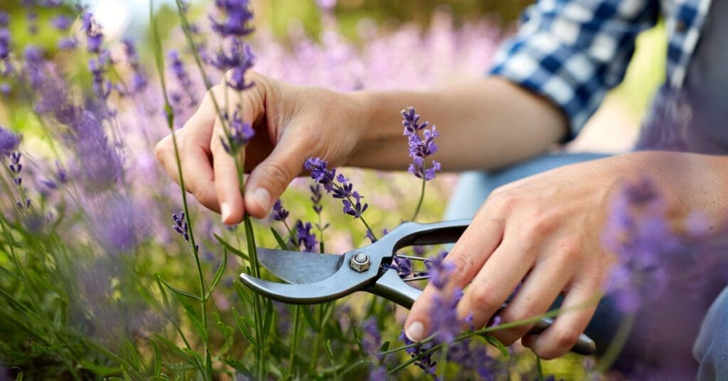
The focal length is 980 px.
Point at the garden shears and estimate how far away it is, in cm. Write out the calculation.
Pixel: (362, 271)
Edge pixels: (240, 274), (593, 342)
Apparent span = sqrt((593 - 240)^2 + (342 - 274)^2) = 359 px
Real span: about 20.0 cm
Distance from the camera = focal length * real span / apparent span = 980 * 20.0 / 359 = 54.6 cm
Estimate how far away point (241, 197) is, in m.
0.492
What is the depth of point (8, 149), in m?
0.595
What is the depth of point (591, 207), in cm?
55.6
